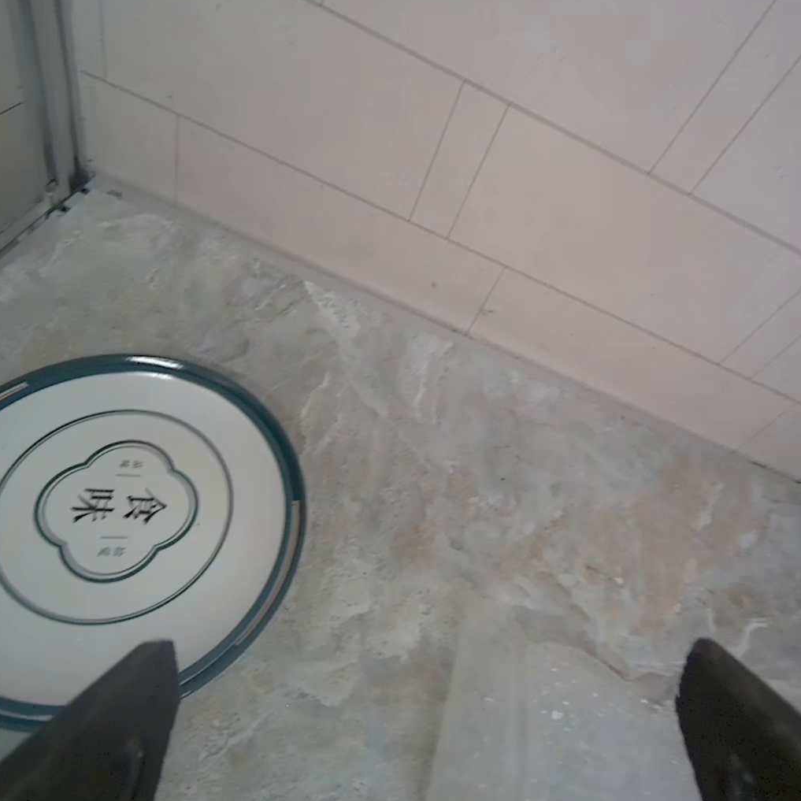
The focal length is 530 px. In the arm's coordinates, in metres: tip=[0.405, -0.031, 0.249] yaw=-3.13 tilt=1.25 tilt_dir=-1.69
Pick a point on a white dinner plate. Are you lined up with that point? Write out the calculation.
White dinner plate: pixel (89, 533)
Where the gripper would land, going straight down: (262, 789)
Offset right in the picture ≈ -0.111 m
Offset up in the picture ≈ 0.095 m
Picture right, in the arm's axes = (cos(yaw), sin(yaw)) = (cos(-3.13), sin(-3.13)) = (-1.000, -0.012)
Picture up, in the arm's axes = (-sin(yaw), cos(yaw)) = (0.012, -1.000)
Move = offset right × picture right + offset up × picture up = -0.111 × (-1.000, -0.012) + 0.095 × (0.012, -1.000) = (0.112, -0.094) m
Target = tip + move = (0.405, -0.031) + (0.112, -0.094) = (0.517, -0.125) m
Length of the move = √(0.112² + (-0.094)²) = 0.146 m
Lined up (within 0.02 m)? 0.146 ≥ 0.02, so no
